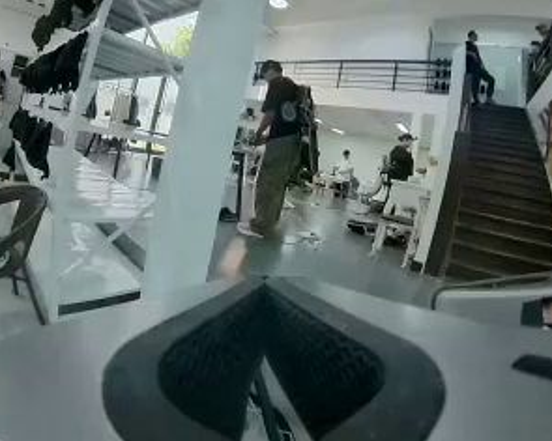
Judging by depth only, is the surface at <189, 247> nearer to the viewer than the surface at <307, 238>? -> yes
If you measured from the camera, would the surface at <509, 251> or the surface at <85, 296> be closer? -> The surface at <85, 296> sits closer.
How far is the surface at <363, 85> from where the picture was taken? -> I'd estimate 5.9 meters.
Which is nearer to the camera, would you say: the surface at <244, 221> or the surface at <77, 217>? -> Looks like the surface at <77, 217>.
